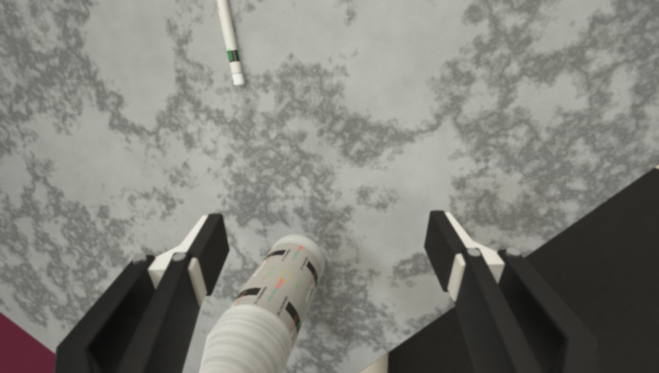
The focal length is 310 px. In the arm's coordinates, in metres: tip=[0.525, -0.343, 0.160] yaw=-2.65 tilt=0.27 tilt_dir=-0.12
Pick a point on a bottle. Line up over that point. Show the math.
Bottle: pixel (267, 312)
Spot straight below the gripper: (355, 169)
Error right in the image ≈ -0.042 m
Error up in the image ≈ -0.068 m
Image right, in the arm's axes = (cos(yaw), sin(yaw)) = (cos(-2.65), sin(-2.65)) = (-0.882, -0.472)
Image up, in the arm's axes = (-sin(yaw), cos(yaw)) = (0.472, -0.882)
Move = error right × image right + error up × image up = -0.042 × (-0.882, -0.472) + (-0.068) × (0.472, -0.882) = (0.005, 0.080) m
Goal = tip + move = (0.525, -0.343) + (0.005, 0.080) = (0.530, -0.263) m
Length of the move = √(0.005² + 0.080²) = 0.080 m
Already lined up (within 0.02 m)? 0.080 ≥ 0.02, so no
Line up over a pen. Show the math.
Pen: pixel (230, 41)
Spot straight below the gripper: (355, 169)
Error right in the image ≈ -0.096 m
Error up in the image ≈ 0.097 m
Image right, in the arm's axes = (cos(yaw), sin(yaw)) = (cos(-2.65), sin(-2.65)) = (-0.882, -0.472)
Image up, in the arm's axes = (-sin(yaw), cos(yaw)) = (0.472, -0.882)
Move = error right × image right + error up × image up = -0.096 × (-0.882, -0.472) + 0.097 × (0.472, -0.882) = (0.130, -0.040) m
Goal = tip + move = (0.525, -0.343) + (0.130, -0.040) = (0.655, -0.383) m
Length of the move = √(0.130² + (-0.040)²) = 0.136 m
Already lined up (within 0.02 m)? 0.136 ≥ 0.02, so no
